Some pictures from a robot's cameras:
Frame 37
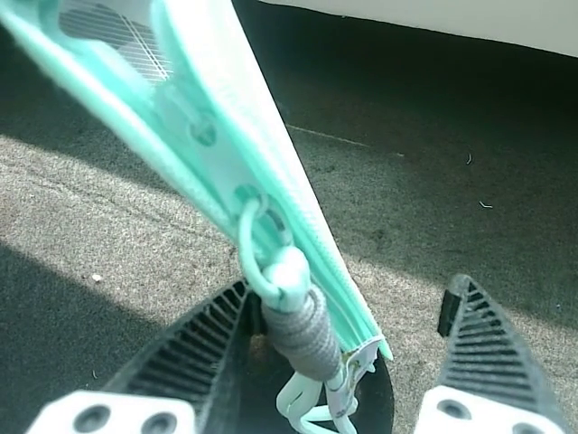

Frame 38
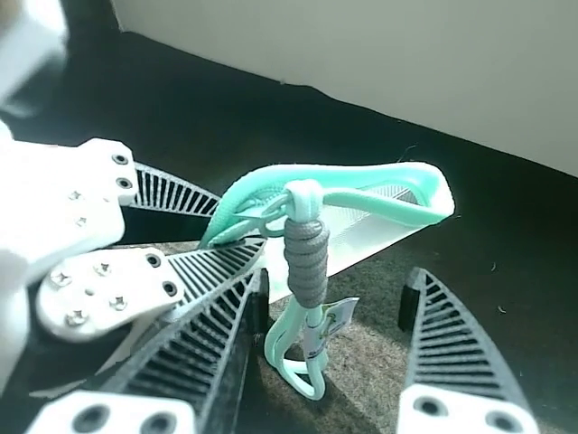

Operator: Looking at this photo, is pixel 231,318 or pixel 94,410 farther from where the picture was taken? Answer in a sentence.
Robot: For pixel 231,318 versus pixel 94,410, the deeper object is pixel 231,318.
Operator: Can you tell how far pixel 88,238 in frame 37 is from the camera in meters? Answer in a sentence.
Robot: Along the camera's viewing axis, pixel 88,238 in frame 37 is 0.300 m out.
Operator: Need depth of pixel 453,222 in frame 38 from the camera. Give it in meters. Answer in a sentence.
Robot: Pixel 453,222 in frame 38 sits 0.410 m from the camera.
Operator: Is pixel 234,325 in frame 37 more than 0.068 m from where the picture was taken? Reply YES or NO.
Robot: YES.
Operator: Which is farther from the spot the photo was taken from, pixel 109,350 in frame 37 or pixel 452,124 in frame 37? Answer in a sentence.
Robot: From the camera's viewpoint, the farther of pixel 109,350 in frame 37 and pixel 452,124 in frame 37 is pixel 452,124 in frame 37.
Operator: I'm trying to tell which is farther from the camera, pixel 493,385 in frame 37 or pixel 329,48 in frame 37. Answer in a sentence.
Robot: Between pixel 493,385 in frame 37 and pixel 329,48 in frame 37, the one lying at greater depth is pixel 329,48 in frame 37.
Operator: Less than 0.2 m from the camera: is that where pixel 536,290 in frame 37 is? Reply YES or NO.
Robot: NO.
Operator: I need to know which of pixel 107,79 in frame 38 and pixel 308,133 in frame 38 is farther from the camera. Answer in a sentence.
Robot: Of pixel 107,79 in frame 38 and pixel 308,133 in frame 38, the more remote from the camera is pixel 107,79 in frame 38.
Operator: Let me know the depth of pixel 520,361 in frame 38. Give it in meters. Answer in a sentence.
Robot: The z-distance from the camera to pixel 520,361 in frame 38 is 0.317 m.
